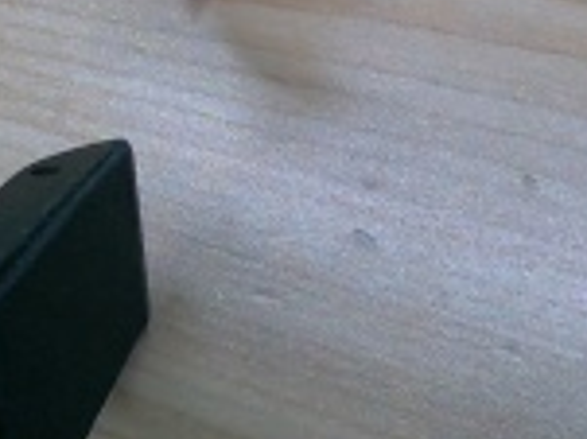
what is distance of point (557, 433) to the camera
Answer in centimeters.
Its depth is about 9.3 centimeters.
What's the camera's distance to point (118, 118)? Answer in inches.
I'd say 4.6 inches.
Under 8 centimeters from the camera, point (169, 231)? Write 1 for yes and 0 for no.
0
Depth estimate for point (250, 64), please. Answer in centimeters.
Its depth is about 11.7 centimeters.
